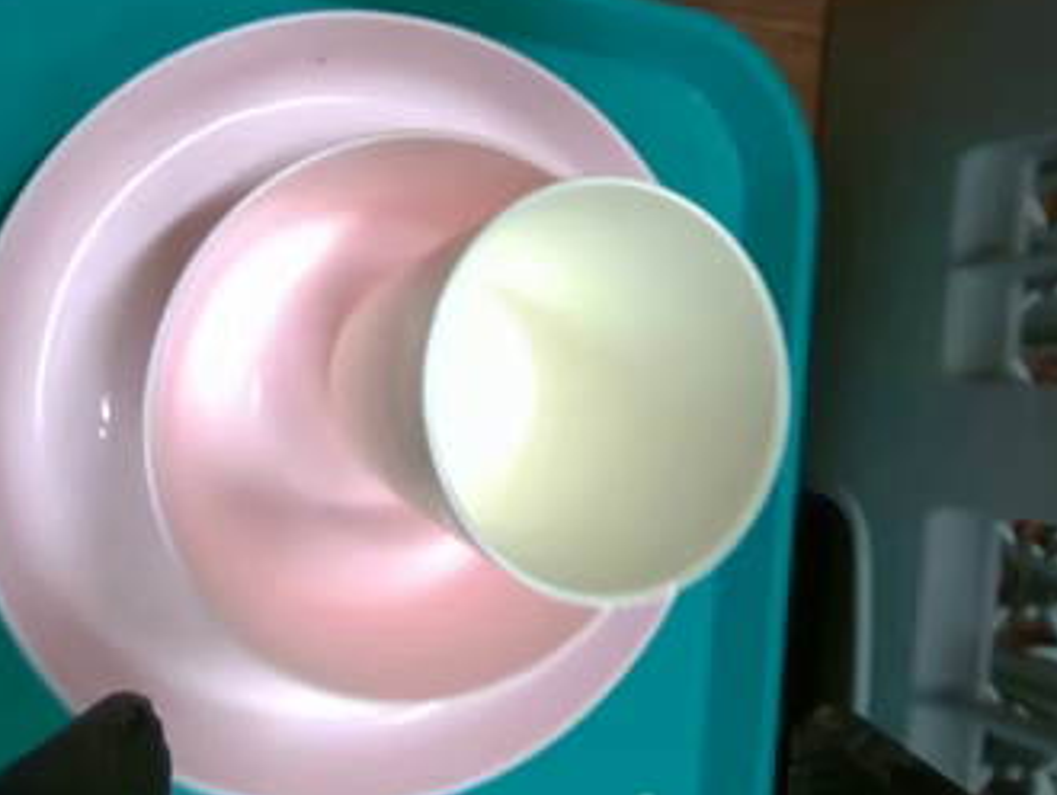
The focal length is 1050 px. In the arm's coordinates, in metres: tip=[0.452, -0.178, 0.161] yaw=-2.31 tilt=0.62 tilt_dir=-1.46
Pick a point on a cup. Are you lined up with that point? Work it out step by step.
Cup: pixel (485, 389)
Where the gripper would land if lowered vertically: (186, 520)
Gap right in the picture ≈ 0.072 m
Gap up in the picture ≈ 0.031 m
Picture right, in the arm's axes = (cos(yaw), sin(yaw)) = (cos(-2.31), sin(-2.31)) = (-0.674, -0.739)
Picture up, in the arm's axes = (-sin(yaw), cos(yaw)) = (0.739, -0.674)
Move = gap right × picture right + gap up × picture up = 0.072 × (-0.674, -0.739) + 0.031 × (0.739, -0.674) = (-0.026, -0.074) m
Goal = tip + move = (0.452, -0.178) + (-0.026, -0.074) = (0.426, -0.252) m
Distance to move = √((-0.026)² + (-0.074)²) = 0.078 m
Lined up (within 0.02 m)? 0.078 ≥ 0.02, so no
